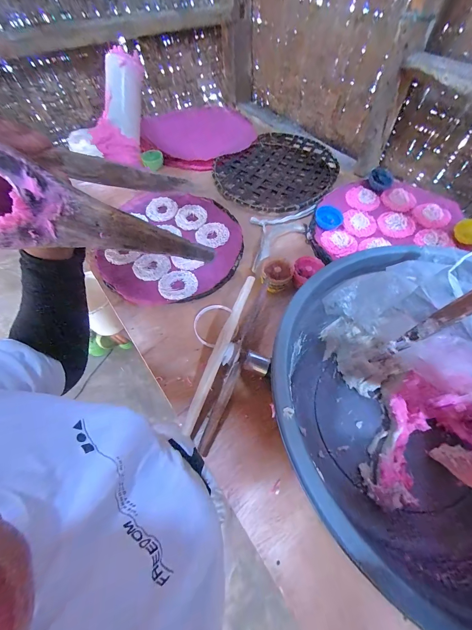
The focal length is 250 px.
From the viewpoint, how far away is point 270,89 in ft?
3.337

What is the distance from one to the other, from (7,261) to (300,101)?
4.227 feet

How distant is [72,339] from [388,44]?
1055 millimetres

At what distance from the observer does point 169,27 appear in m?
0.895

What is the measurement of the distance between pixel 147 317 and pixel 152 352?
77 mm

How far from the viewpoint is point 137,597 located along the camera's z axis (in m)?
0.171

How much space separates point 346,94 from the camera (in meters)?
0.836

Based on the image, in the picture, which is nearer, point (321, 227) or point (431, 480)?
point (431, 480)

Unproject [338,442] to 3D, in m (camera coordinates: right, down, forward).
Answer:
(0.160, 0.198, 0.397)

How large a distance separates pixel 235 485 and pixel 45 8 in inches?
59.11

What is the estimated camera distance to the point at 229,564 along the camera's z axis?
96.7 centimetres

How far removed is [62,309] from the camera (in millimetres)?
326

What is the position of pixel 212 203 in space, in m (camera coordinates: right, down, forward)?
(-0.062, -0.294, 0.674)

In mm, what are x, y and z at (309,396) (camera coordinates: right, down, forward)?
(125, 139, 435)

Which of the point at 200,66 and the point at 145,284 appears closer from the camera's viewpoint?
the point at 145,284

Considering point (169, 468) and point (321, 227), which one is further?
point (321, 227)

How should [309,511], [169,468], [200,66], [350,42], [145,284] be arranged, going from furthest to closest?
[200,66], [350,42], [145,284], [309,511], [169,468]

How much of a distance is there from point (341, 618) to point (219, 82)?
1.620 meters

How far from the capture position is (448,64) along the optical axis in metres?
0.568

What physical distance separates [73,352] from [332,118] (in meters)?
1.098

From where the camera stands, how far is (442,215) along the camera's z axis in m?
0.584

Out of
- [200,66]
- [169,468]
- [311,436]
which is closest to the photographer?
[169,468]

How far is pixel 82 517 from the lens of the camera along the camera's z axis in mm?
198
